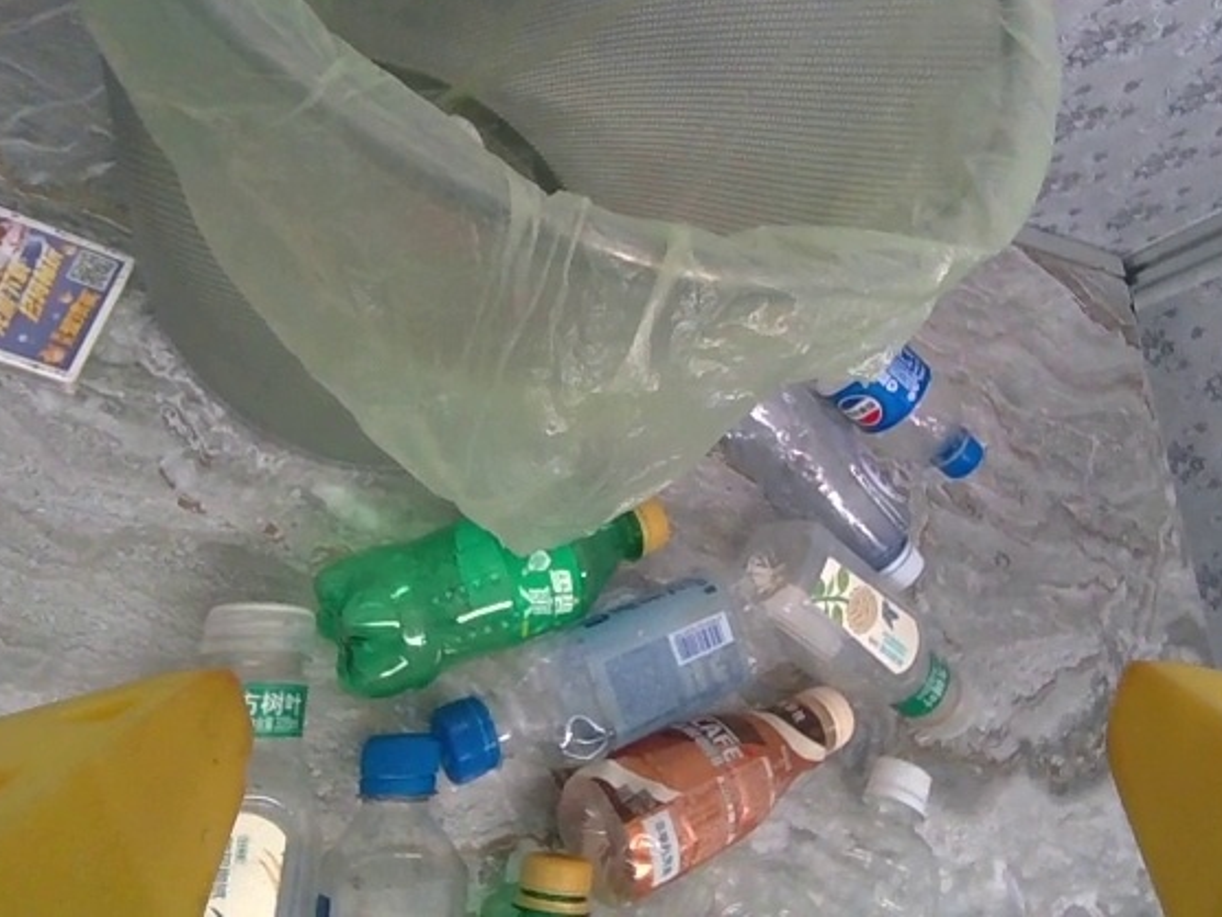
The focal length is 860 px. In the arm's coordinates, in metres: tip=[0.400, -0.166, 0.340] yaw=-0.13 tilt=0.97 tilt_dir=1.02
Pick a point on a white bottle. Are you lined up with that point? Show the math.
White bottle: pixel (854, 632)
Going straight down, the gripper lands at: (289, 743)
Gap right in the picture ≈ 0.258 m
Gap up in the picture ≈ 0.054 m
Picture right, in the arm's axes = (cos(yaw), sin(yaw)) = (cos(-0.13), sin(-0.13)) = (0.992, -0.130)
Picture up, in the arm's axes = (-sin(yaw), cos(yaw)) = (0.130, 0.992)
Move = gap right * picture right + gap up * picture up = 0.258 * (0.992, -0.130) + 0.054 * (0.130, 0.992) = (0.263, 0.020) m
Goal = tip + move = (0.400, -0.166) + (0.263, 0.020) = (0.663, -0.146) m
Length of the move = sqrt(0.263^2 + 0.020^2) = 0.264 m
Lined up (within 0.02 m)? 0.264 >= 0.02, so no
